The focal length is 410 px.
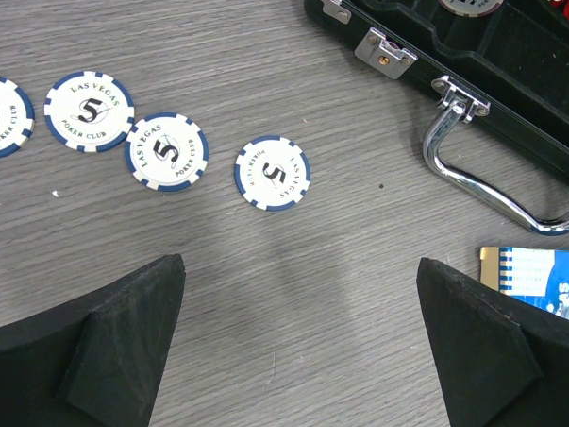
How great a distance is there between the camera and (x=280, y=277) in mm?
213

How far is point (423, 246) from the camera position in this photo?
0.23 metres

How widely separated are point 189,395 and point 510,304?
0.522 feet

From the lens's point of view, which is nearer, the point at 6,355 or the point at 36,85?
the point at 6,355

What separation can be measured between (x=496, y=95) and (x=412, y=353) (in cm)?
14.7

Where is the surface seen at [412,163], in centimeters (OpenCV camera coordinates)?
(7.5, -2.9, 23.4)

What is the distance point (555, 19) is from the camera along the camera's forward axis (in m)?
0.24

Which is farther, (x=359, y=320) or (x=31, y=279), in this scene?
(x=359, y=320)

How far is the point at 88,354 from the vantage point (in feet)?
0.29

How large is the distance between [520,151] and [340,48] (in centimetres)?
12.6

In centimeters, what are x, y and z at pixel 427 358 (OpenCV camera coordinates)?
(8.1, 8.2, 22.4)

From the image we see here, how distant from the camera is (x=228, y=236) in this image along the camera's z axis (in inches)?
8.29

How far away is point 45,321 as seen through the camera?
0.09 m

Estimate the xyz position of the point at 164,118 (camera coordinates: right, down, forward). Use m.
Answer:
(-0.060, -0.047, 0.208)

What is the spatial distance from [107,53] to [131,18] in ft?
0.07

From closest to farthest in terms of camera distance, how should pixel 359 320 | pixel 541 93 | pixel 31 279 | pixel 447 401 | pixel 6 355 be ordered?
pixel 6 355
pixel 447 401
pixel 31 279
pixel 359 320
pixel 541 93

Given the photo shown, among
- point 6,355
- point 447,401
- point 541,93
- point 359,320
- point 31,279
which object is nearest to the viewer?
point 6,355

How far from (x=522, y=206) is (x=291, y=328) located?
0.15m

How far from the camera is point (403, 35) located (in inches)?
7.97

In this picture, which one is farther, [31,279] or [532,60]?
[532,60]

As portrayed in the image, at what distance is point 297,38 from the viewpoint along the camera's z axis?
22.9 centimetres

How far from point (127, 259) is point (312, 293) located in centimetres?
9.4

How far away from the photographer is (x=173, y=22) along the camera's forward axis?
21.6 centimetres
